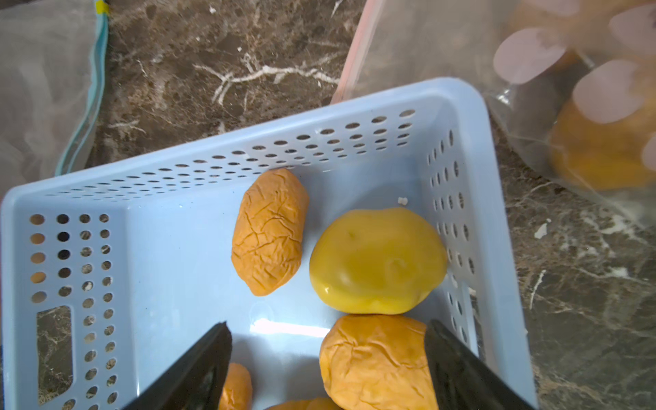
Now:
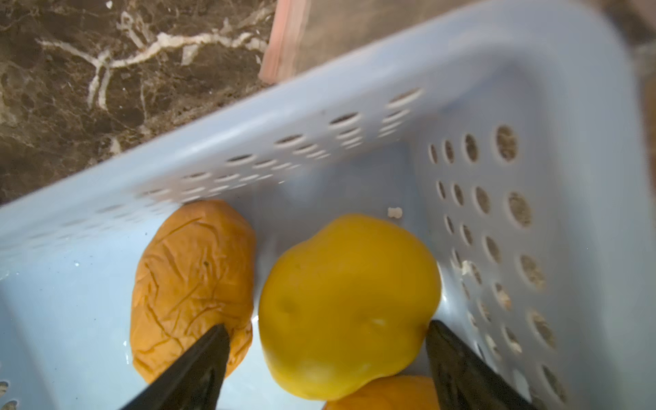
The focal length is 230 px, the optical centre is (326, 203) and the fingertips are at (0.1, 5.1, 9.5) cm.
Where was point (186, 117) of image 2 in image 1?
[269, 113]
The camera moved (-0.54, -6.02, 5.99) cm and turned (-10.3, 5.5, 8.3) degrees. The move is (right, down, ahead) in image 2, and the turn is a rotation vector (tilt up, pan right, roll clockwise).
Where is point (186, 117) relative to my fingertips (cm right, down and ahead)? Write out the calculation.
Same point in image 1: (269, 113)
Lens distortion: small, but non-square pixels can throw off triangulation
Depth by eye ≈ 13.6 cm
Right of the camera ≈ -8.3 cm
Down from the camera ≈ -4.8 cm
From the fingertips = (right, down, depth) - fingertips = (-8.3, -4.8, 13.6) - (0.1, 5.1, 9.5) = (-8.4, -9.9, 4.1) cm
Would closing now pinch that exact spot? no
